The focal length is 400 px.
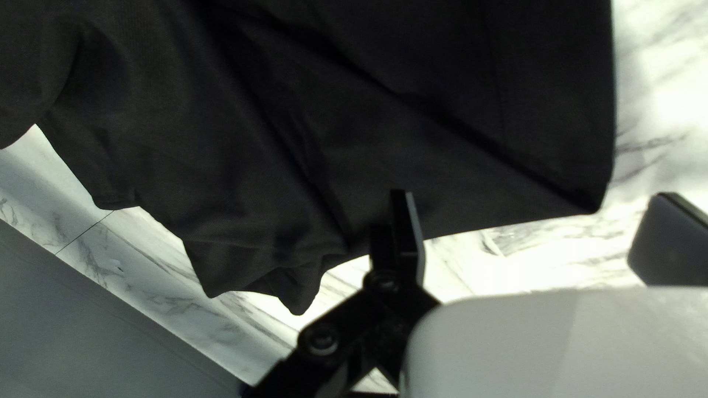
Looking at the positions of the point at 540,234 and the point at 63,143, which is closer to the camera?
the point at 540,234

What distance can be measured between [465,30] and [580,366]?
0.354 feet

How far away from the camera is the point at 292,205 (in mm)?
202

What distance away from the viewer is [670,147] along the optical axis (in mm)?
141

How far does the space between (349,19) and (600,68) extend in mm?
84

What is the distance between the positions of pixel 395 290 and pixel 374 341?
0.046 ft

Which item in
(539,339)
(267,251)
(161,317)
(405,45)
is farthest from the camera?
(161,317)

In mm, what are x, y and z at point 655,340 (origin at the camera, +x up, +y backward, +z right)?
(-23, -68, 51)

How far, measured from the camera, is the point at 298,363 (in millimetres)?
90

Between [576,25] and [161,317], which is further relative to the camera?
[161,317]

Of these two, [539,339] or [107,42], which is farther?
[107,42]

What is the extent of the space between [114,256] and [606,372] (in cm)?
43.3

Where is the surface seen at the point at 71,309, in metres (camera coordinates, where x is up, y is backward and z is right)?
(-0.118, -0.464, -0.332)

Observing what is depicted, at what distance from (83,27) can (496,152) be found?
6.51 inches

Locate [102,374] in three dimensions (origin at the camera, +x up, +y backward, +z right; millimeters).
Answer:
(-198, -476, -303)

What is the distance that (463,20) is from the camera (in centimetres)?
12.9

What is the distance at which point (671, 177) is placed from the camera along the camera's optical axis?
149mm

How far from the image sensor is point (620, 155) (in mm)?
150

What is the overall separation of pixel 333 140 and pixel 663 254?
0.129 meters

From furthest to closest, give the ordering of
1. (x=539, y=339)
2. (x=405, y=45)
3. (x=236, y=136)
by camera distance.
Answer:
(x=236, y=136), (x=405, y=45), (x=539, y=339)

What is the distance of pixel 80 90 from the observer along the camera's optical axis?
186mm

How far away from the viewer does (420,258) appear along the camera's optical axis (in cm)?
10.9

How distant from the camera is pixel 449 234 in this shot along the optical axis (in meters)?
0.196
